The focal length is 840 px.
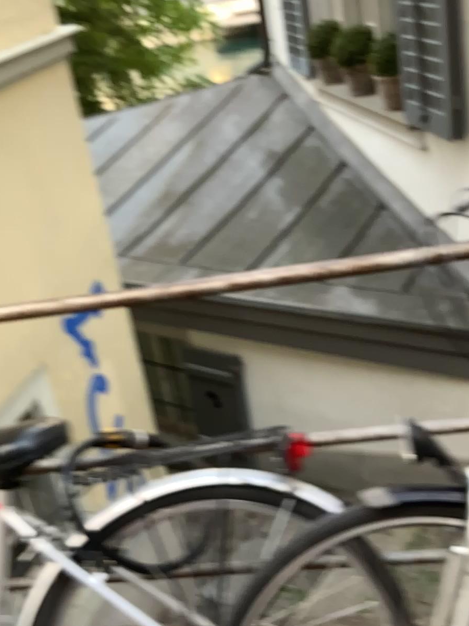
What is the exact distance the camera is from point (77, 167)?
4028 mm

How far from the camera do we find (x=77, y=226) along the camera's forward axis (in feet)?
13.2

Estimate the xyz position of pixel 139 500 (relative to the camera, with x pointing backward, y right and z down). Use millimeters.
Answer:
(-1470, -166, 327)

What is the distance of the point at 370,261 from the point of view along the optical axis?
4.32 feet

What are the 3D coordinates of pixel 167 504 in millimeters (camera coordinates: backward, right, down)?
(-1473, -118, 335)

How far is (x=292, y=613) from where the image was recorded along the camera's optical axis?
1956 mm

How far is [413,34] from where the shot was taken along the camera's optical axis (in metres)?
4.63

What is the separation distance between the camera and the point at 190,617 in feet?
5.32

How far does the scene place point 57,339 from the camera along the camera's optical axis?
3.74 metres

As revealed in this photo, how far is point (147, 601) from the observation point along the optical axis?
1586mm

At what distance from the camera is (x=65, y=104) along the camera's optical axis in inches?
154

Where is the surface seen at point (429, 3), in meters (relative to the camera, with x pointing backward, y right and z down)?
(-4.43, 1.01, -1.60)
